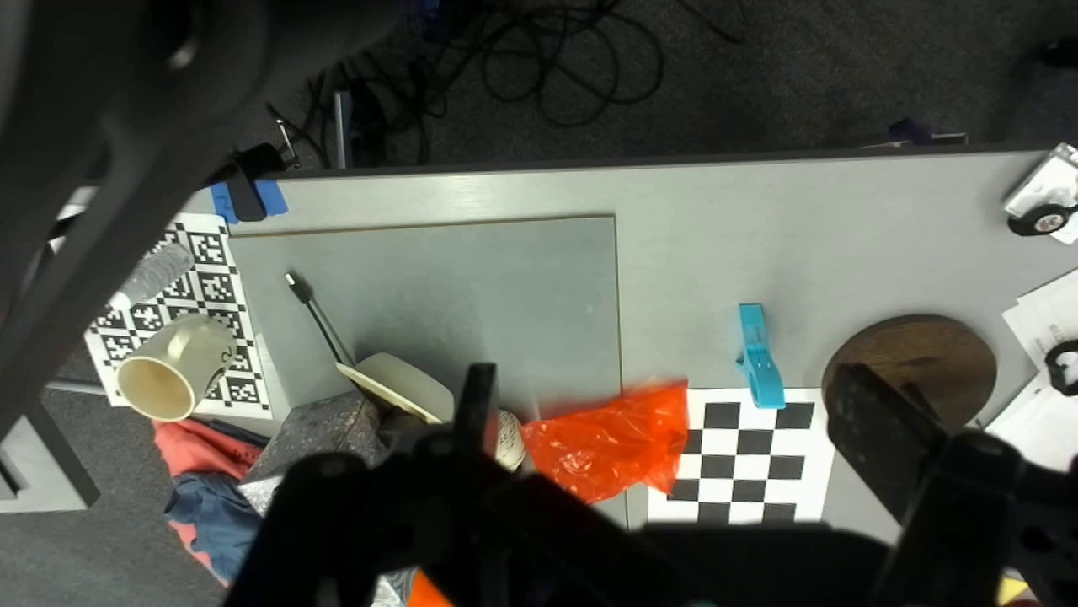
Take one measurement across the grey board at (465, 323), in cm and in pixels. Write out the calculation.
Real size ≈ 42.0 cm
Endpoints: (263, 334), (617, 315)
Apparent size = sqrt((617 - 263)^2 + (334 - 315)^2) = 355 px
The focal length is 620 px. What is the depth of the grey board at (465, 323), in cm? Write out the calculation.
Distance from the camera = focal length * real size / apparent size = 620 * 42.0 / 355 = 73.4 cm
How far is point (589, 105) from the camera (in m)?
1.317
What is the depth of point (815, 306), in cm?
63.7
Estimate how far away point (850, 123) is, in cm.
128.0
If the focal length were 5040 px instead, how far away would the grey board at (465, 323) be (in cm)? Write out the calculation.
Distance from the camera = focal length * real size / apparent size = 5040 * 42.0 / 355 = 596.3 cm
